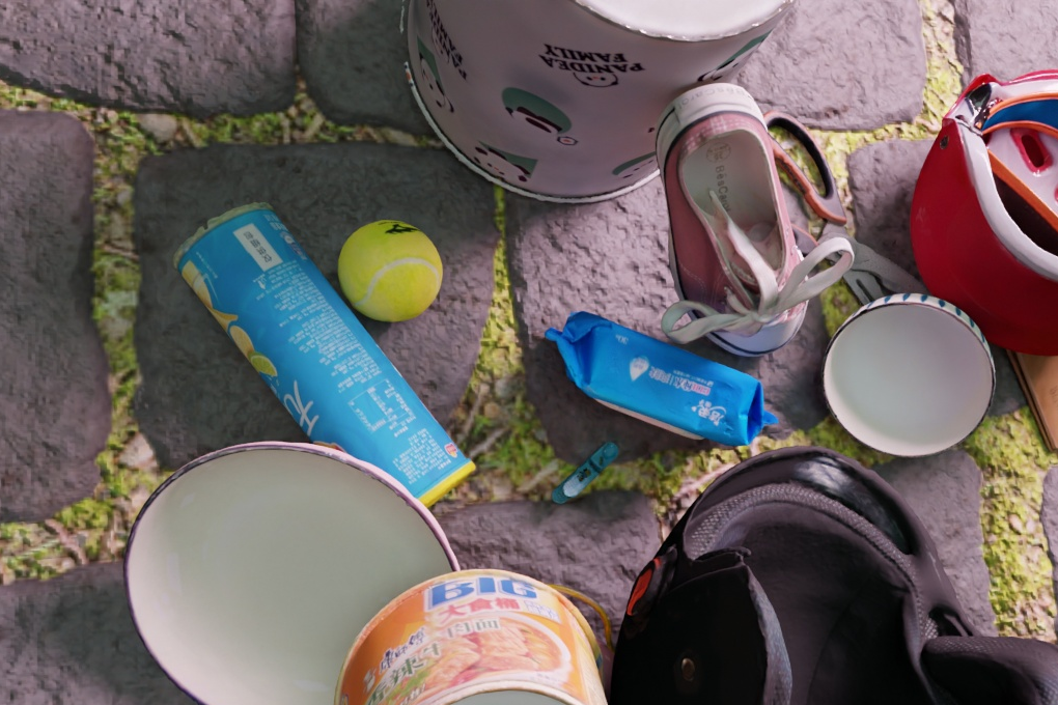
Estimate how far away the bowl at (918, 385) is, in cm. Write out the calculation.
Opposite edges: (821, 375), (995, 375)
True span: about 12.5 cm
Span in pixels = 995 - 821 = 174 px
Focal length: about 950 px
Distance = focal length * true span / span in pixels = 950 * 12.5 / 174 = 68.2 cm
